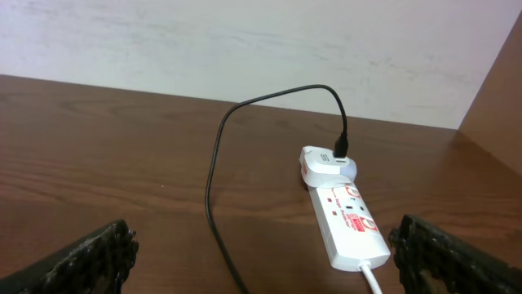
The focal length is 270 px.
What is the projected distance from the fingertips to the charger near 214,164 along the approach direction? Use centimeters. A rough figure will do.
Roughly 25 cm
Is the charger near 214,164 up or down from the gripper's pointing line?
Down
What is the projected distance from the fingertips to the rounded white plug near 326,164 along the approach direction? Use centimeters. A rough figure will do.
Roughly 23 cm
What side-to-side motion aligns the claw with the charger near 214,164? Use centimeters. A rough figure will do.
Left 6 cm
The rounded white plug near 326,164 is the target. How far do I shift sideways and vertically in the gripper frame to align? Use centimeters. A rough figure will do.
Right 9 cm / down 9 cm
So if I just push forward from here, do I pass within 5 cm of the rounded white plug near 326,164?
No
